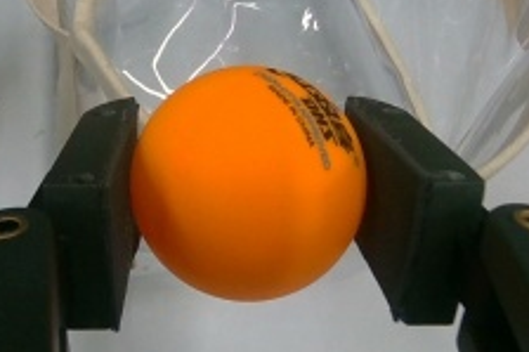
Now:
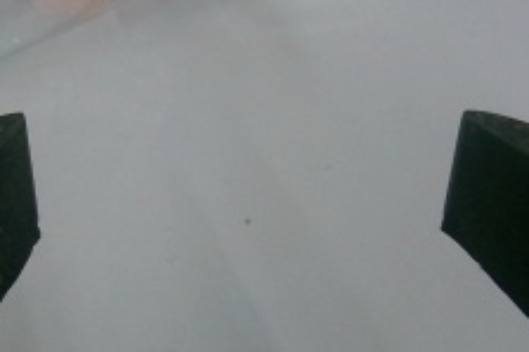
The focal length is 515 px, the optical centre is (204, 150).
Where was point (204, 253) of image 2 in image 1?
out of view
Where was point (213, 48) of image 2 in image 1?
[357, 306]
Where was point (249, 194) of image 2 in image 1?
out of view
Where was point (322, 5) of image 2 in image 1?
hidden
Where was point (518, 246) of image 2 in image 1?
on the gripper
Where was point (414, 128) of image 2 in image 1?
out of view
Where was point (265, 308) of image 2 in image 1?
out of view
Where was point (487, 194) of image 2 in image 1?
on the gripper
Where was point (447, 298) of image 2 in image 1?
out of view
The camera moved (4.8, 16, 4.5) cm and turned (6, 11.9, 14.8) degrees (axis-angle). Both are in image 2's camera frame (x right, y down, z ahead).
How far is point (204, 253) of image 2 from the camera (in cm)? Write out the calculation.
Match in image 1: out of view, so can't triangulate
Estimated depth ~ 20.7 cm
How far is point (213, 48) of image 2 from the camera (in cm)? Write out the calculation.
Match in image 1: (357, 306)
Lens distortion: small
Without the rotation = (357, 306) rotated by (-6, -11.9, -14.8) degrees = (291, 327)
Shift in y = 327 - 48 = 279 px
Pixels from centre = 327 - 150 = 177 px
Depth = (focal length * move down - pixels from centre * move ahead) / shift = (515 * 16 - 177 * 4.5) / 279 = (8240 - 796.5) / 279 = 7443.5 / 279 = 26.7 cm
